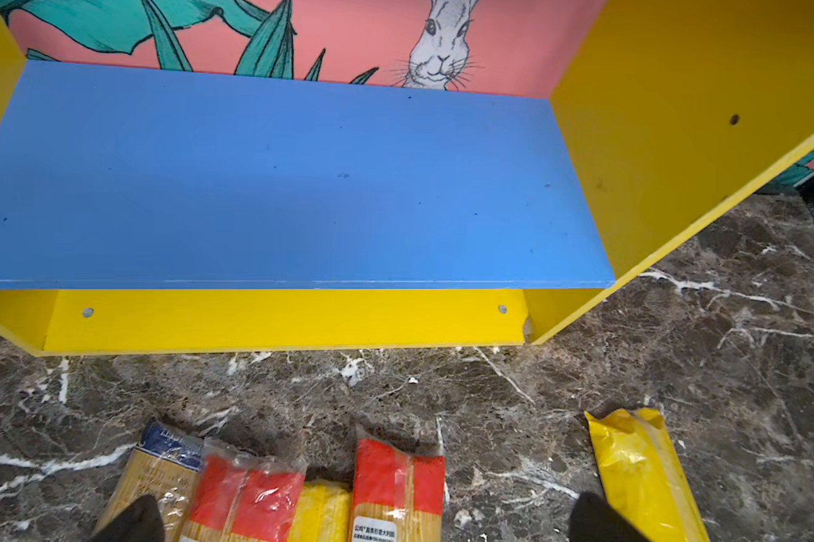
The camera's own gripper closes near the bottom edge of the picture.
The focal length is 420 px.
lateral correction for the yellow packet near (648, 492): right
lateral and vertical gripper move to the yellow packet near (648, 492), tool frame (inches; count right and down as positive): 10, 10
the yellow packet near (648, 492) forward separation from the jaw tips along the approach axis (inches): 8
